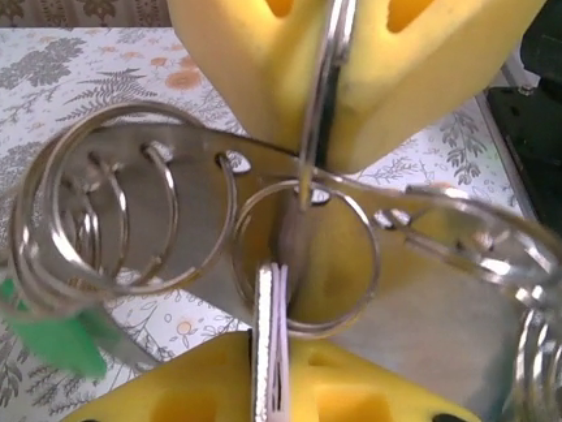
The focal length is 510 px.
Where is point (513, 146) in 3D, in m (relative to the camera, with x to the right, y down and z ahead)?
(0.199, -0.056, 0.441)

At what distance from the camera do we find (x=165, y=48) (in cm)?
60.1

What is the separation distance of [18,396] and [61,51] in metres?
0.449

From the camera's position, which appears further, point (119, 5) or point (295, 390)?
point (119, 5)

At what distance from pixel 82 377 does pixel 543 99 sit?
0.386 meters

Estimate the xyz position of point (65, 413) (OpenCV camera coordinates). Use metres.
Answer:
(-0.122, 0.114, 0.287)

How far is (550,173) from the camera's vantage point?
413 millimetres

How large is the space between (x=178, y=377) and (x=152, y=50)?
58.5cm

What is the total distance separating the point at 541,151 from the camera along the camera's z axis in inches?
16.56

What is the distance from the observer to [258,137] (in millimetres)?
65

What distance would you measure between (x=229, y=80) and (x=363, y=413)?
1.97 inches

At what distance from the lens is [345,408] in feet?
0.247

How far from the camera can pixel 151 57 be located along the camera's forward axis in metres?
0.586

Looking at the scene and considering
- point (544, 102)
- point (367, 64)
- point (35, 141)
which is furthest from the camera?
point (35, 141)

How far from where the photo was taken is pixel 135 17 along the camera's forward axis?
0.697m

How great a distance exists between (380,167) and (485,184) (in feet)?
0.280

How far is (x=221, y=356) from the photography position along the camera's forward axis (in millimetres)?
83

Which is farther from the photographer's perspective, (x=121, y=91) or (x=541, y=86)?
(x=121, y=91)

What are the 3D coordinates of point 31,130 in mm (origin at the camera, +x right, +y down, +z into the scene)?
(-246, -79, 484)

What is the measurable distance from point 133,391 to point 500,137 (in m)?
0.459

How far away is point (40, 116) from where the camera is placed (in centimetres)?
50.0

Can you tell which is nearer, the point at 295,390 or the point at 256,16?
the point at 256,16

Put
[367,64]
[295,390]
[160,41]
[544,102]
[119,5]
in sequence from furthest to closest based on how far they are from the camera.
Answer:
[119,5], [160,41], [544,102], [295,390], [367,64]
